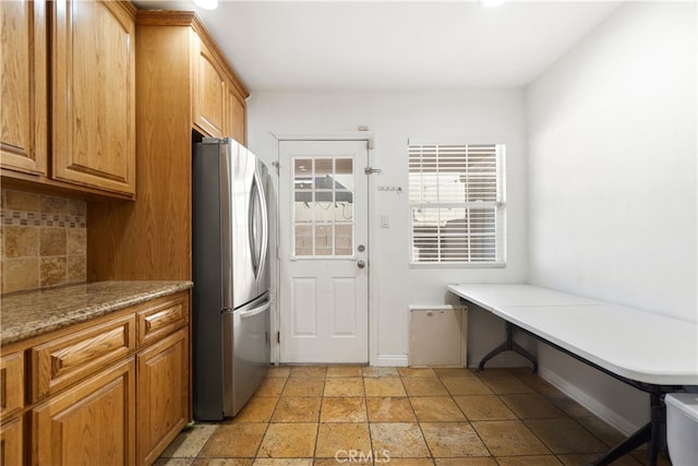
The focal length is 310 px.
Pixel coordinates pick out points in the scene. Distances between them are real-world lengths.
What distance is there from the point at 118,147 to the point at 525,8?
2427 mm

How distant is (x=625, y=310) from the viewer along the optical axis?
171 cm

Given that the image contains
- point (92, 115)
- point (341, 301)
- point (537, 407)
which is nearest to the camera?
point (92, 115)

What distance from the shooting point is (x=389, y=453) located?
64.5 inches

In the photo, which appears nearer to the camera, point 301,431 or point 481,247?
point 301,431

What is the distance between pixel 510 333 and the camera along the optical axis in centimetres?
266

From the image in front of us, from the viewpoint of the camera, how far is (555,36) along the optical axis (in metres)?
2.07

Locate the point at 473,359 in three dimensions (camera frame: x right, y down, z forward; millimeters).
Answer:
(1113, 1127, 2742)

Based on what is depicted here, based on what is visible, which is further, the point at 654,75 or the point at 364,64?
the point at 364,64

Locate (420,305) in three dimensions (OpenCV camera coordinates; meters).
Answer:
(0.64, 0.64, 2.75)

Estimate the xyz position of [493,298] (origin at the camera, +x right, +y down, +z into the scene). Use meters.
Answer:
(1.00, 0.45, 2.14)

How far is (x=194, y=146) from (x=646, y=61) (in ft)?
8.54

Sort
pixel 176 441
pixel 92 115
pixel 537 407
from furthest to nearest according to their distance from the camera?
pixel 537 407, pixel 176 441, pixel 92 115

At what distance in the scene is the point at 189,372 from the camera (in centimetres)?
180

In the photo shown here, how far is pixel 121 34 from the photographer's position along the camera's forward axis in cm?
167

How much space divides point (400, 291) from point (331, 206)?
0.99 meters

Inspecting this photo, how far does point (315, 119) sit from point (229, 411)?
2336 mm

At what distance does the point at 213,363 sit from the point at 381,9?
233 centimetres

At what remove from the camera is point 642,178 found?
1.70 m

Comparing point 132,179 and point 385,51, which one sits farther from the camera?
point 385,51

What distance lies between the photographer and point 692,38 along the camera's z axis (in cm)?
146

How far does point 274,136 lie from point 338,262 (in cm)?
126

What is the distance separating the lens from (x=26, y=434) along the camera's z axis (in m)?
0.92
